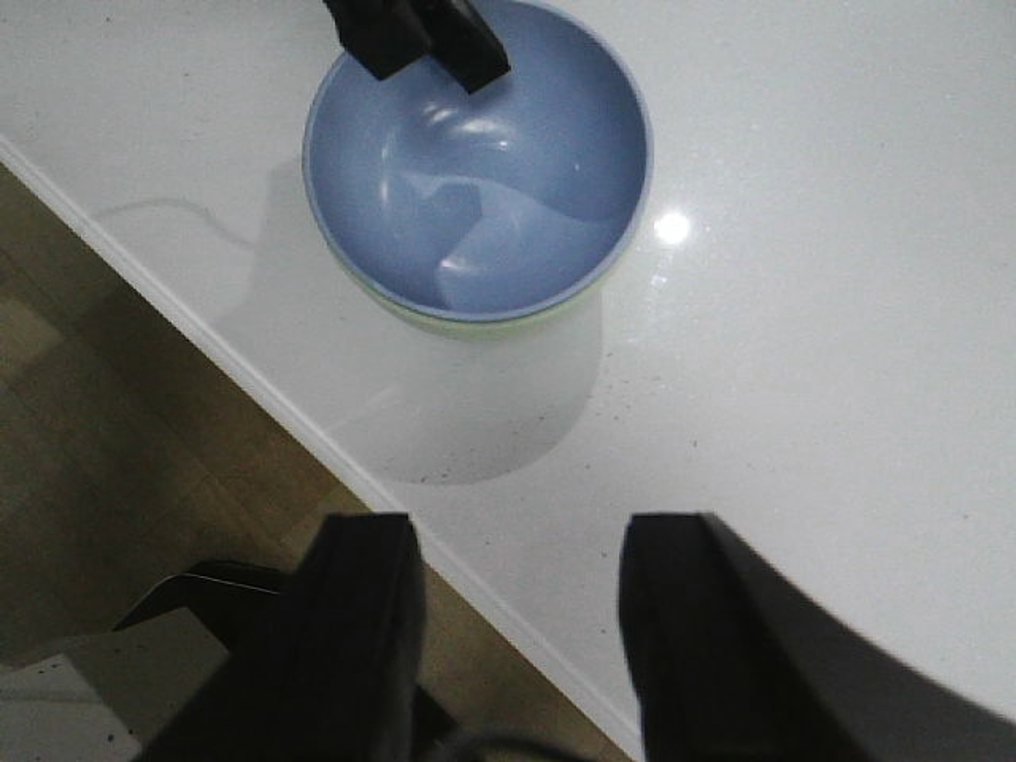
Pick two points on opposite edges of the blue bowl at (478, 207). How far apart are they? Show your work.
Physical size ≈ 13.3 cm
Opposite edges: (323, 230), (640, 103)
Size in the image = sqrt((640 - 323)^2 + (230 - 103)^2) = 341 px
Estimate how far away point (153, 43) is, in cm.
42.5
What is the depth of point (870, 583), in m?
0.31
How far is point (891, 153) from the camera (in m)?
0.39
